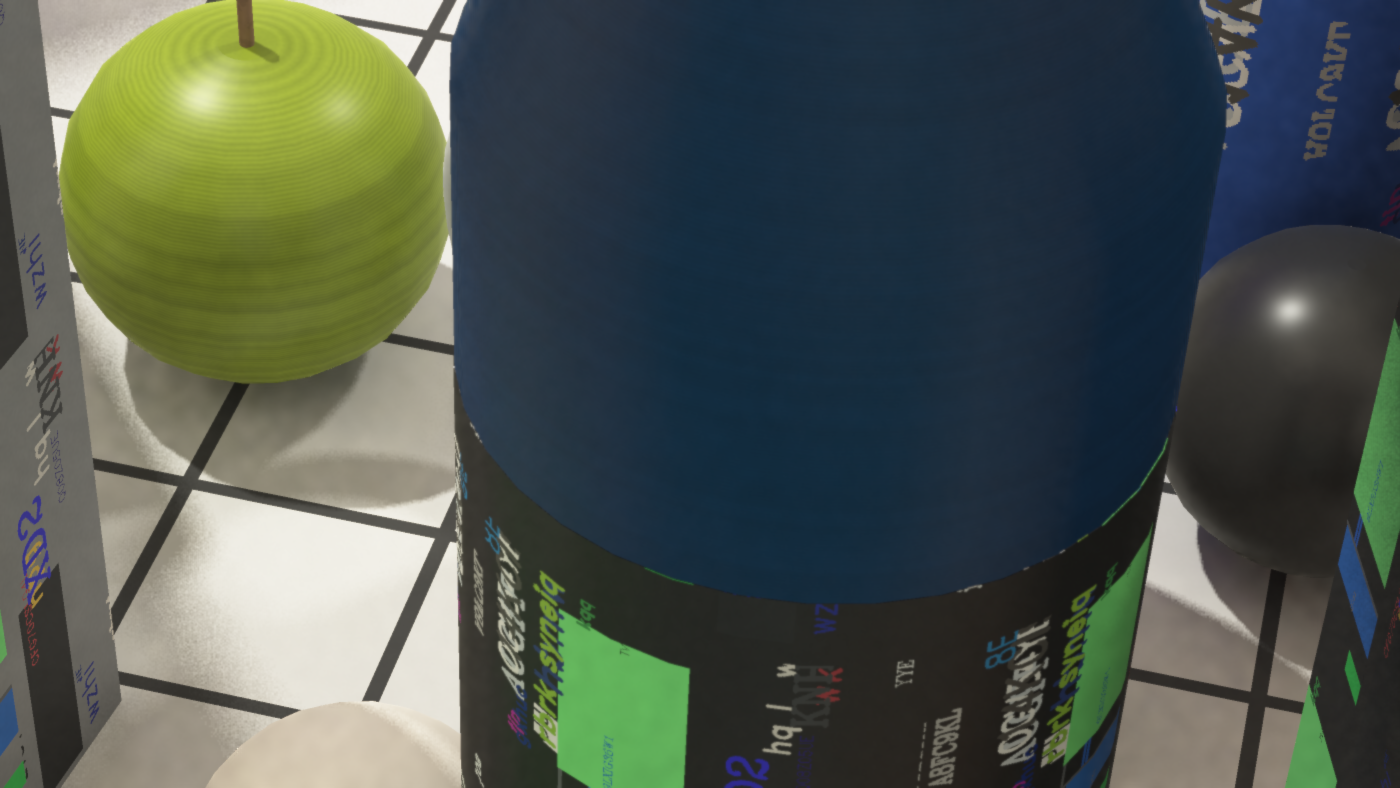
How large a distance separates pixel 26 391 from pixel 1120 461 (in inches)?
7.13

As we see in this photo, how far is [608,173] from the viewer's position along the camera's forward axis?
292 mm

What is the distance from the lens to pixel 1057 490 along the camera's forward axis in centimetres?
31.2

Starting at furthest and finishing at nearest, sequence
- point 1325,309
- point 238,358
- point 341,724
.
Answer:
point 238,358
point 1325,309
point 341,724

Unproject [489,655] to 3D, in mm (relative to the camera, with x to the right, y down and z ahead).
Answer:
(-22, 28, 346)

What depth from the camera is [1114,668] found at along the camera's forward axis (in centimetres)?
34.6

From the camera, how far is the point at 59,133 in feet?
1.999

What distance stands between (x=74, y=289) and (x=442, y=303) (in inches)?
2.57

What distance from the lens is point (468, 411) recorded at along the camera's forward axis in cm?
33.0

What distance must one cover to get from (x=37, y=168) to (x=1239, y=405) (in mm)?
188

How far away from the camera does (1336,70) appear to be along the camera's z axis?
51.7cm

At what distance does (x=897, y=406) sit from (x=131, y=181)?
252mm

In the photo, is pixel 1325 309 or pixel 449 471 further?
pixel 449 471

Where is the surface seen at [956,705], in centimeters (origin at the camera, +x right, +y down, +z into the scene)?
(2.6, 3.1, 32.6)

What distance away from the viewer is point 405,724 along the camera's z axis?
0.439 meters

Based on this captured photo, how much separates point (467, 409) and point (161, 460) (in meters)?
0.223

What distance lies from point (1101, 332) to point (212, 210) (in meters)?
0.246

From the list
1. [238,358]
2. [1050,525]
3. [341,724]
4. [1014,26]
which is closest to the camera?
[1014,26]

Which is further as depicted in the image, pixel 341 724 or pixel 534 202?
pixel 341 724

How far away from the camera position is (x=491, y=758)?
357mm

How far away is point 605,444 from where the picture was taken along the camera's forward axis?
0.308 metres

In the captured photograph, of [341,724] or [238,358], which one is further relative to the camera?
[238,358]

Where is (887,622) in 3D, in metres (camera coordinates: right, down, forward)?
(0.018, 0.022, 0.315)
